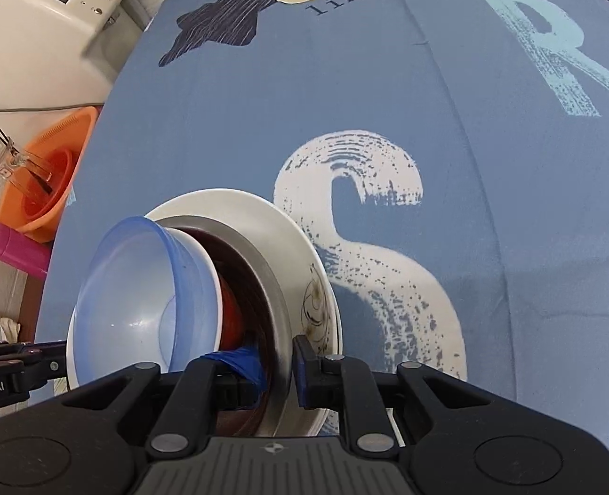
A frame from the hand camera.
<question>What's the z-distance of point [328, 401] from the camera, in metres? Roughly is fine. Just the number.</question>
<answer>0.09</answer>
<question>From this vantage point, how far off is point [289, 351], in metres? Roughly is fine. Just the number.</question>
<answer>0.13</answer>
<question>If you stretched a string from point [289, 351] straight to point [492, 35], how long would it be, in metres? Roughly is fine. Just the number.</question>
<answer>0.32</answer>
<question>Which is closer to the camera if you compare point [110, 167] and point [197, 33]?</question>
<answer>point [110, 167]</answer>
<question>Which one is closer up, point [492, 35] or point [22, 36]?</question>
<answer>point [492, 35]</answer>
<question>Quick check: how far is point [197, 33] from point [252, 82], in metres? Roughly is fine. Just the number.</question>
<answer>0.19</answer>
